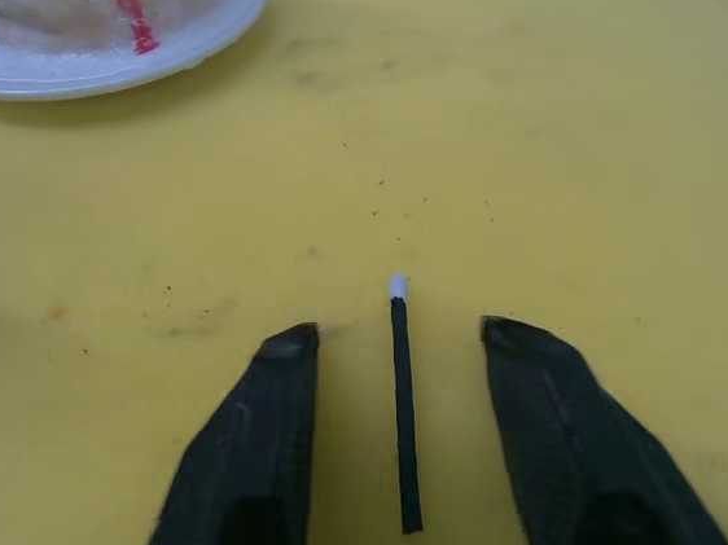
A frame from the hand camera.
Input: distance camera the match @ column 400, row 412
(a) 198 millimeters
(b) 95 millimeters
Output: b
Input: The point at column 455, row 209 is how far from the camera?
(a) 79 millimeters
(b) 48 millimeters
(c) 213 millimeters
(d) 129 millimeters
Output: d
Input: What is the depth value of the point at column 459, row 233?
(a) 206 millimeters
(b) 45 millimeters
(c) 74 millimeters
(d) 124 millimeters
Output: d
